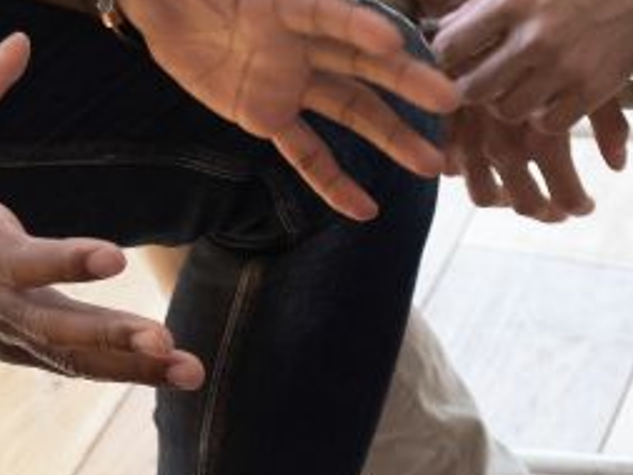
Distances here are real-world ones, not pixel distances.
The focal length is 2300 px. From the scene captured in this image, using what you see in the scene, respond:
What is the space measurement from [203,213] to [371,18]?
173 millimetres

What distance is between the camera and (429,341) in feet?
5.26

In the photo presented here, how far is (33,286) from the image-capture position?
44.9 inches

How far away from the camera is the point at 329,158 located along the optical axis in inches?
51.0

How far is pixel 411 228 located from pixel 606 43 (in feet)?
0.54

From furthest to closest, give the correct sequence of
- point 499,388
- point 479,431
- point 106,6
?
1. point 499,388
2. point 479,431
3. point 106,6

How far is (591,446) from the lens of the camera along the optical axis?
187cm

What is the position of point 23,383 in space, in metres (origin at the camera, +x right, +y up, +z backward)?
(-0.25, -0.12, -1.95)

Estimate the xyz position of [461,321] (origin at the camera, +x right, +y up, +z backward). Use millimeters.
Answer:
(127, -73, -2013)

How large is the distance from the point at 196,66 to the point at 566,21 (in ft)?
0.77

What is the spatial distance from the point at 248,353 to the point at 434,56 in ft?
0.69

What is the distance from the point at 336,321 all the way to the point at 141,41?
0.20 metres

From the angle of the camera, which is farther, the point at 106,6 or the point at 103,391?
the point at 103,391

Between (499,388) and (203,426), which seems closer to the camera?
(203,426)

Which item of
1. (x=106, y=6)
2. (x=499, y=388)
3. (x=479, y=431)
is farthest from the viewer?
(x=499, y=388)

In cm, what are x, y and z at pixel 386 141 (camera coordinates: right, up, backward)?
(4, 5, -130)

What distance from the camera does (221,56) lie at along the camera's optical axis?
1.31 metres

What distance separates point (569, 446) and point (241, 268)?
0.57 metres

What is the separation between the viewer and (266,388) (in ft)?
4.51

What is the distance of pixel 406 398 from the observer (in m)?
1.57

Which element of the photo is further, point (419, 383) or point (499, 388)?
point (499, 388)

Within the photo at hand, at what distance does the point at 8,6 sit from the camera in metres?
1.38

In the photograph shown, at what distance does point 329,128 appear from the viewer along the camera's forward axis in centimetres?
136
